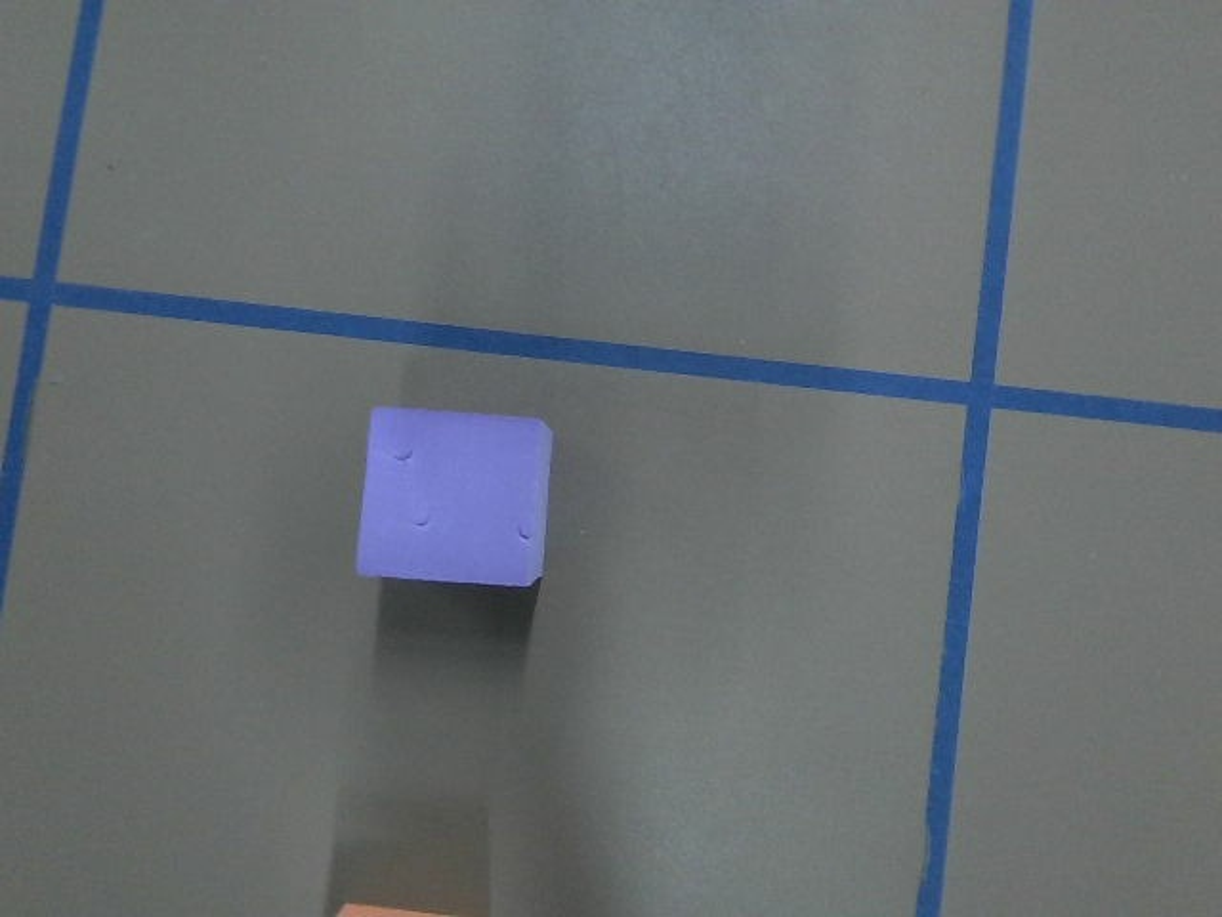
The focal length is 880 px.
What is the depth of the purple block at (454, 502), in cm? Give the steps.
Real size ≈ 5.9 cm
Edges: (448, 583), (461, 414)
Size in pixels = √((461 - 448)² + (583 - 414)²) = 169 px
Distance from the camera = focal length × real size / size in pixels = 880 × 5.9 / 169 = 30.7 cm
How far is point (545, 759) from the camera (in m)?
0.36
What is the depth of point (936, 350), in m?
0.37
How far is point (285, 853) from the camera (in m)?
0.36
